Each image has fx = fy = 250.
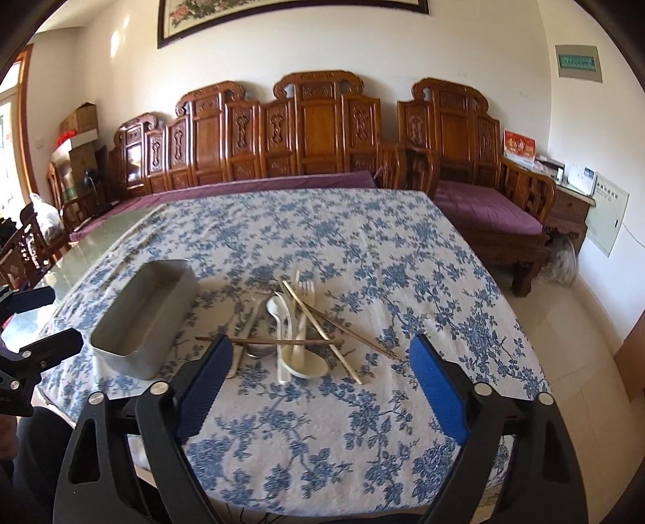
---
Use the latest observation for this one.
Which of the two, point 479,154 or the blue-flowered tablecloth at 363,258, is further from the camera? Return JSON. {"estimate": "point 479,154"}
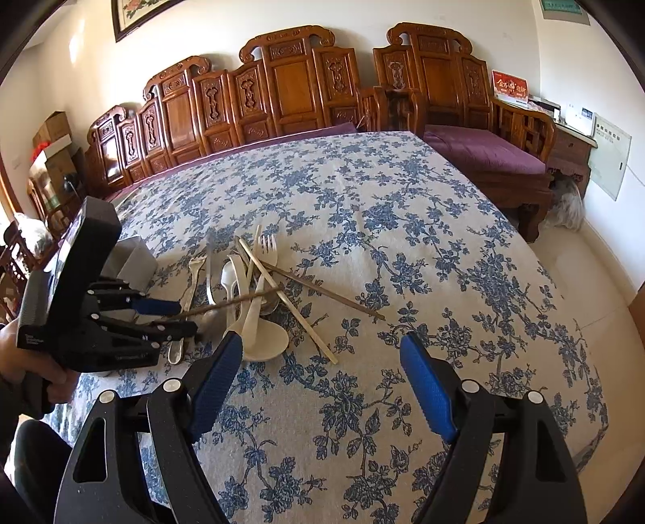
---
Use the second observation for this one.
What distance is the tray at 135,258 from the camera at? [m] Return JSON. {"estimate_m": 0.272}
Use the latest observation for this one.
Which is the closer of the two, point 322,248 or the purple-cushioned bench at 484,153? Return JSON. {"estimate": "point 322,248"}
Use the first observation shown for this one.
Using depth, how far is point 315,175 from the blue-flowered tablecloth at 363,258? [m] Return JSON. {"estimate_m": 1.025}
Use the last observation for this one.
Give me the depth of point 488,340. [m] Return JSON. {"estimate_m": 0.177}
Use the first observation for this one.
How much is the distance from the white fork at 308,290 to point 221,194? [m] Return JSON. {"estimate_m": 1.051}
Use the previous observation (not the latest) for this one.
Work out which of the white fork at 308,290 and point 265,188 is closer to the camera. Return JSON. {"estimate": "white fork at 308,290"}
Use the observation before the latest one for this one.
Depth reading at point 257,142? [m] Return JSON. {"estimate_m": 1.297}
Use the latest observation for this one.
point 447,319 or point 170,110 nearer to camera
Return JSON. {"estimate": "point 447,319"}
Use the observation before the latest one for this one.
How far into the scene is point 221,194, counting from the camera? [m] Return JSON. {"estimate_m": 1.195}
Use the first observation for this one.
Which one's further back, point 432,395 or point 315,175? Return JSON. {"estimate": "point 315,175"}
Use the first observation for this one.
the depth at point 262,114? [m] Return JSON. {"estimate_m": 1.225}
